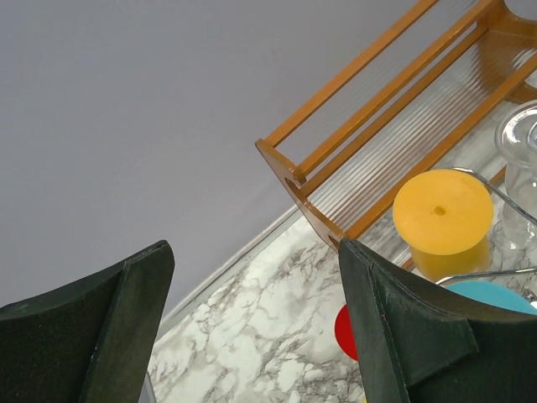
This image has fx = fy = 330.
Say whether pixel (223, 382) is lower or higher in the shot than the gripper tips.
lower

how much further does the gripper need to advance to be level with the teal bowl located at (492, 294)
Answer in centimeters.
~1.2 cm

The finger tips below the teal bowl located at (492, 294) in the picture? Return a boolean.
false

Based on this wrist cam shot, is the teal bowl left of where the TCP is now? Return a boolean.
false

